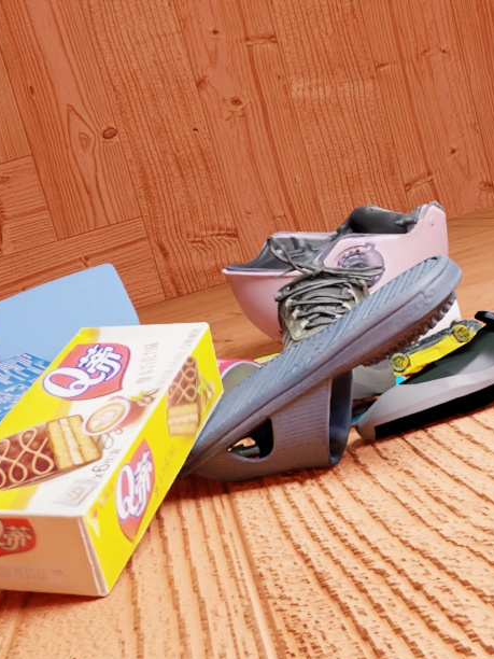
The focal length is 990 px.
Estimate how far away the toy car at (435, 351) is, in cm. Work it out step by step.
Edges: (392, 371), (479, 321)
Real size across the line of sight ≈ 9.3 cm
Size in pixels = √((479 − 392)² + (371 − 321)²) = 100 px
Depth = focal length × real size / size in pixels = 990 × 9.3 / 100 = 92.1 cm
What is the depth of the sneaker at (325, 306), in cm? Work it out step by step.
Edges: (269, 240), (391, 386)
Real size across the line of sight ≈ 16.4 cm
Size in pixels = √((391 − 269)² + (386 − 240)²) = 190 px
Depth = focal length × real size / size in pixels = 990 × 16.4 / 190 = 85.5 cm
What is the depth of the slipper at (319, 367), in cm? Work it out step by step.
Edges: (180, 473), (461, 275)
Real size across the line of sight ≈ 24.0 cm
Size in pixels = √((461 − 180)² + (473 − 275)²) = 344 px
Depth = focal length × real size / size in pixels = 990 × 24.0 / 344 = 69.1 cm
